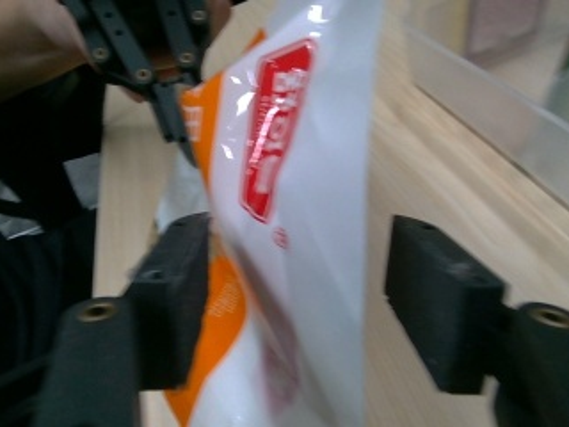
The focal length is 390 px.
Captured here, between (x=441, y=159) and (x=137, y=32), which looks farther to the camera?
(x=441, y=159)

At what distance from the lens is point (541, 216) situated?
0.210 m

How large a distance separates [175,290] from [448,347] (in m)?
0.053

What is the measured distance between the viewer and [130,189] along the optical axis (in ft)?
1.019

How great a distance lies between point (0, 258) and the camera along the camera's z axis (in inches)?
12.54

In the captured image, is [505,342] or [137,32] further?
[137,32]

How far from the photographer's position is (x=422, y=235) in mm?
89

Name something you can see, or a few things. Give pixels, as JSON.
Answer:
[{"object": "bag", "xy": [303, 178]}]

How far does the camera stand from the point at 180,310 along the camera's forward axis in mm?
71

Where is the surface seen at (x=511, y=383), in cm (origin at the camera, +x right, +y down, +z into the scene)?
(3.9, 2.9, 6.8)

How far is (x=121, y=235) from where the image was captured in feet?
0.912

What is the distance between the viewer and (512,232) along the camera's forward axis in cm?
20.7

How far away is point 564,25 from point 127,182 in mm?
356

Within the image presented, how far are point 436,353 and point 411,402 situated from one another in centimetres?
10.4

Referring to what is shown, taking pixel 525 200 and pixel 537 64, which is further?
pixel 537 64

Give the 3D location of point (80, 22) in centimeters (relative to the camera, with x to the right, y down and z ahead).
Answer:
(-9.6, -9.0, 17.4)

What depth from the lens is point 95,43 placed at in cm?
17.7

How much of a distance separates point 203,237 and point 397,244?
1.83 inches
